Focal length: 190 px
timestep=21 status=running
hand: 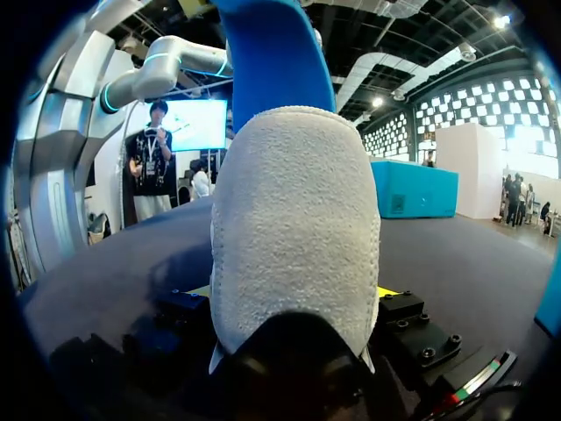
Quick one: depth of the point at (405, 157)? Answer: 5.29 m
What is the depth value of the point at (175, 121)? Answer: 1.64 m
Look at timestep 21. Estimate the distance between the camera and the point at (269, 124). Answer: 0.07 m
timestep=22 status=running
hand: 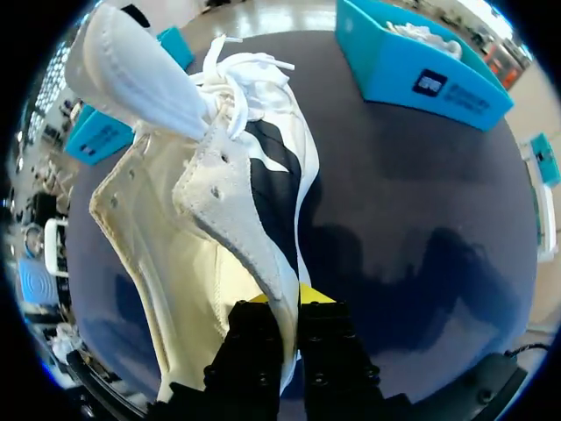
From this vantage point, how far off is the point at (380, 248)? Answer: 0.21 m
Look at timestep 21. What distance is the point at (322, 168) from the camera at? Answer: 0.06 m
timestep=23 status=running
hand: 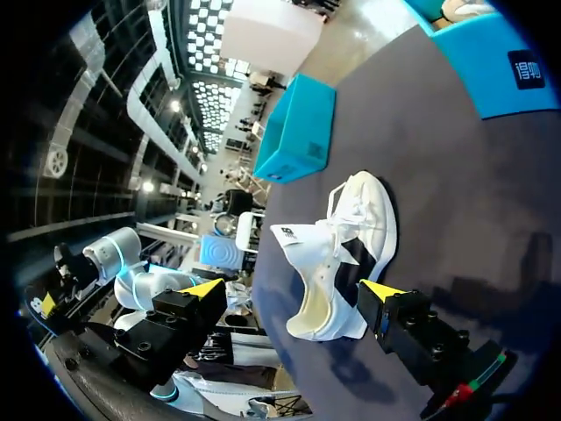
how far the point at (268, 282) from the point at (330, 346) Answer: 0.47 m
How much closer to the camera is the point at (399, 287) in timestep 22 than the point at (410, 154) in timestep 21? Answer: 4.89 m
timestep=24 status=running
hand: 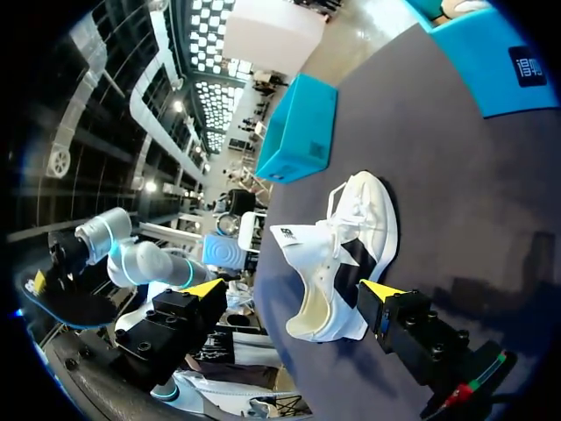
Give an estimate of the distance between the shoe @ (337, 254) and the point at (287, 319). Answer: 0.41 m
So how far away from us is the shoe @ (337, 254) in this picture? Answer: 0.24 m
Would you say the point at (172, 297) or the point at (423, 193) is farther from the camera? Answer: the point at (423, 193)
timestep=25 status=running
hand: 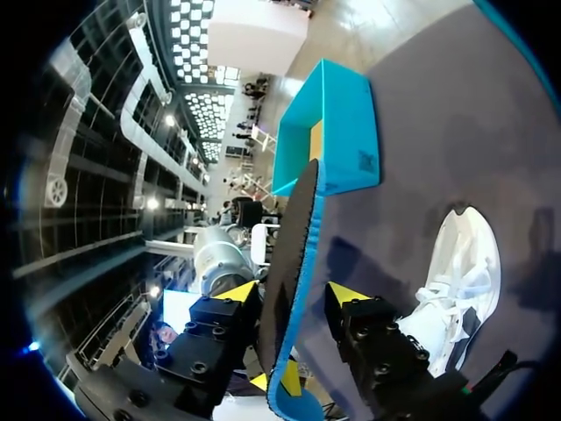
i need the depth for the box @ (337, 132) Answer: 0.31 m
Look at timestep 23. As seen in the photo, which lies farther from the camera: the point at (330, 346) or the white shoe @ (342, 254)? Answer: the point at (330, 346)
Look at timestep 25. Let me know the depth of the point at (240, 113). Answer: 6.21 m
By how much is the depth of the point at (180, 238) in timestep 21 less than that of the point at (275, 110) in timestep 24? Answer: 0.43 m
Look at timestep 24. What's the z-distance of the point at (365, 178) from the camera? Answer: 0.27 m
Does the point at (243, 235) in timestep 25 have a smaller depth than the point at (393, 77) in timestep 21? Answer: yes
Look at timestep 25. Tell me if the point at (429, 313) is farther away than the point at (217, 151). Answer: no
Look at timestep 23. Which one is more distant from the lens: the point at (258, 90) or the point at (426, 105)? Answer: the point at (258, 90)
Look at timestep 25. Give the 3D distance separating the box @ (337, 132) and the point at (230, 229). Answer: 3.09 m
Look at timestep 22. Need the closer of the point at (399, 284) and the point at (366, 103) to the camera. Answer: the point at (399, 284)
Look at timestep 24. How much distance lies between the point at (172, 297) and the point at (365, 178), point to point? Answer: 0.28 m
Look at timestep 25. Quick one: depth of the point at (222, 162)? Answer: 6.78 m
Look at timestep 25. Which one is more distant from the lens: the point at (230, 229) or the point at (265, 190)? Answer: the point at (265, 190)
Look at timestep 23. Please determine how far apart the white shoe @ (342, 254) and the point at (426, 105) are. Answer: 0.28 m
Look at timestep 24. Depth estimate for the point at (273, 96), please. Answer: 5.78 m
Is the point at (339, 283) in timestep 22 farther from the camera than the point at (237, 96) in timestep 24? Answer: no
